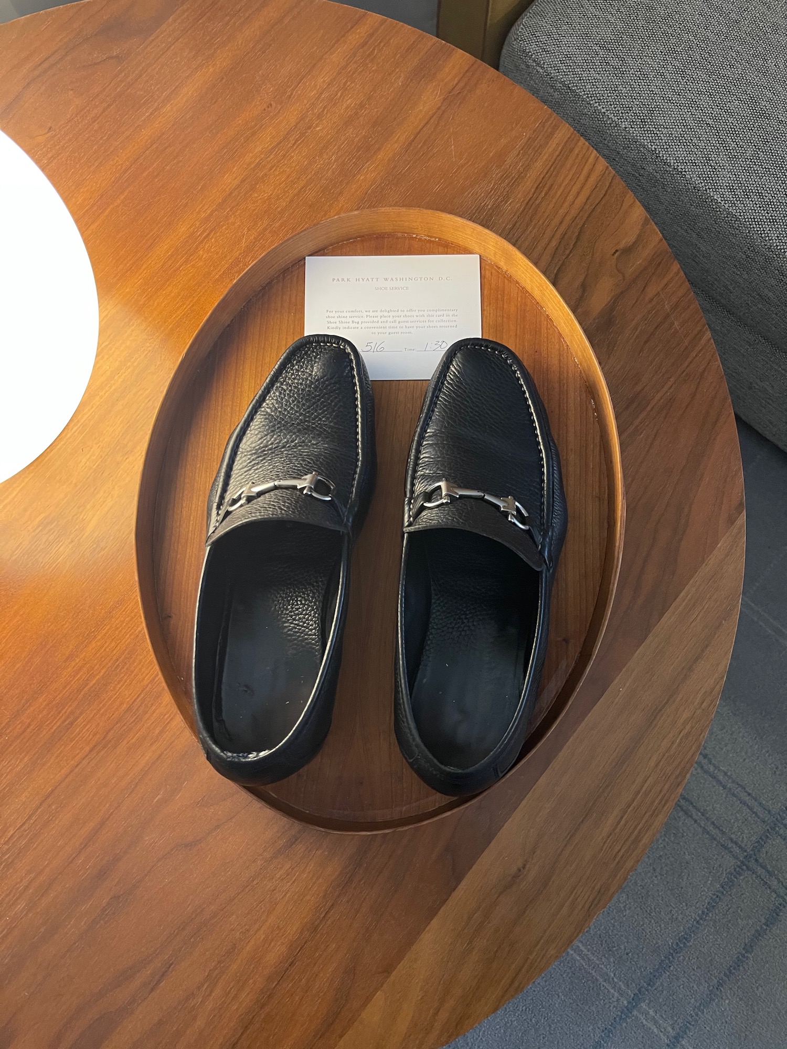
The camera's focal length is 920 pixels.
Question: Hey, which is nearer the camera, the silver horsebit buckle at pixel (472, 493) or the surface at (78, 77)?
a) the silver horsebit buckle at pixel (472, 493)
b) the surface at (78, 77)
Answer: a)

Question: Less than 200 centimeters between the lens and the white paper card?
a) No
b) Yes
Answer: b)

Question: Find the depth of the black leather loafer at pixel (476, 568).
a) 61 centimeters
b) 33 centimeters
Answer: a)

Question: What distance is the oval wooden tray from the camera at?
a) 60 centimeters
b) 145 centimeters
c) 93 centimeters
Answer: a)

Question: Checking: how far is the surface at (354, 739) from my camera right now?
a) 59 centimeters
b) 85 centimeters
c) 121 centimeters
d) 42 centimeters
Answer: a)

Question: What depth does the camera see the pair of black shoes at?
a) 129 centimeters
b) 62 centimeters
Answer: b)

